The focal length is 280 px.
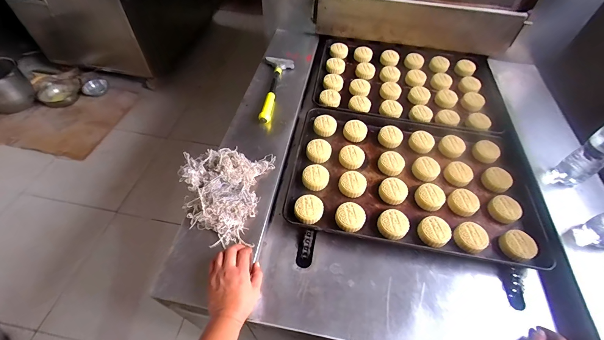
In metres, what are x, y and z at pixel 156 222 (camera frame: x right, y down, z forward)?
(-0.836, 0.299, 1.604)

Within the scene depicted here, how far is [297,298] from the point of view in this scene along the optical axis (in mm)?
576

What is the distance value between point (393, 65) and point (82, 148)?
77.31 inches

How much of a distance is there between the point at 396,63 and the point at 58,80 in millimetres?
2442

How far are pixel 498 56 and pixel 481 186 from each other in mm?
655

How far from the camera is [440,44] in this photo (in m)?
1.113

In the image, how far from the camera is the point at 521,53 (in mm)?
1049

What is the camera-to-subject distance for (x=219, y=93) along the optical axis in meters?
2.442

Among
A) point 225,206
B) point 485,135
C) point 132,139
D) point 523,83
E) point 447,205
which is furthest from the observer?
point 132,139

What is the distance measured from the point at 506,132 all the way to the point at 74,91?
2.693m

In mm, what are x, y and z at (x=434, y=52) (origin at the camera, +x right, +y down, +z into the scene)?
(480, -425, 1017)

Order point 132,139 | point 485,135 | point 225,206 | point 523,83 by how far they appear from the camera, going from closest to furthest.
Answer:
1. point 225,206
2. point 485,135
3. point 523,83
4. point 132,139

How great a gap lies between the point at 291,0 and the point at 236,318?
101.6 cm

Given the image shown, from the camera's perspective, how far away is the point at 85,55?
2.130m

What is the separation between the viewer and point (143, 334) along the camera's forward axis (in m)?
1.296

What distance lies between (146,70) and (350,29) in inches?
66.33

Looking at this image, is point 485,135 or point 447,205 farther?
point 485,135

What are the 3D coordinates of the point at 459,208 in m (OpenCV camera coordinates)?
(0.389, 0.096, 0.690)

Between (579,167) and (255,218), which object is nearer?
(255,218)

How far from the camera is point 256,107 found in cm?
81.3

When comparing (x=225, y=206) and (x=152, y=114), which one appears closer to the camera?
(x=225, y=206)

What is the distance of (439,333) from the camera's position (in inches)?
21.64

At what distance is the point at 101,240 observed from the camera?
1530 mm
